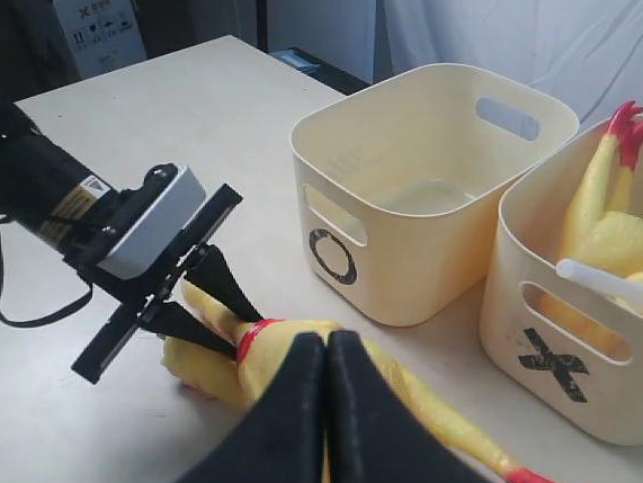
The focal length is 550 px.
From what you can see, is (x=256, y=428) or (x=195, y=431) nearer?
(x=256, y=428)

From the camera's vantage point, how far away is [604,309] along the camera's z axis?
1.134 ft

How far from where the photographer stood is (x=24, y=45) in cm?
166.8

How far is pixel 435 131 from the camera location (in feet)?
2.07

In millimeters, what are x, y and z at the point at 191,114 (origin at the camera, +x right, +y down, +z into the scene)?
(-187, -184, 799)

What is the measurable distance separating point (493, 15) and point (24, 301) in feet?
2.25

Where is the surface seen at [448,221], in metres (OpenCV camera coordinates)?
(0.094, -0.015, 0.410)

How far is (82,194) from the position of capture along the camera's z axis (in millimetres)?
326

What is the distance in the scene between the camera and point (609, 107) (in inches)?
26.75

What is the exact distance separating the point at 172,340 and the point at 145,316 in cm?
8.8

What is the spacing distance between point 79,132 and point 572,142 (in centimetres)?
62.1

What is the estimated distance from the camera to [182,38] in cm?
179.5

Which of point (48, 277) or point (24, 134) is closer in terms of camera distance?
point (24, 134)

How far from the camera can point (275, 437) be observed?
78 millimetres

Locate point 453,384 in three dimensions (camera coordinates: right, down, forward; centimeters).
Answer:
(10.9, 11.8, 46.4)

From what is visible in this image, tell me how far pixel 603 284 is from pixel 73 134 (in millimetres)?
678

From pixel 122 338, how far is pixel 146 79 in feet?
2.10

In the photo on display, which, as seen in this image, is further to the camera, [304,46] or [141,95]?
[304,46]

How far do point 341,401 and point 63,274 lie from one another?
0.54 meters

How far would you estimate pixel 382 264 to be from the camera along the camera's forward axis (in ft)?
1.47

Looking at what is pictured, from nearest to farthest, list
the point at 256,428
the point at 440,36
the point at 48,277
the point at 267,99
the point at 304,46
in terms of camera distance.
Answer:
1. the point at 256,428
2. the point at 48,277
3. the point at 267,99
4. the point at 440,36
5. the point at 304,46

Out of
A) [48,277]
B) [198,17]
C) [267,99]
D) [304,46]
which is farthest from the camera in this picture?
[198,17]

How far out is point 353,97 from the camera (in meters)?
0.54
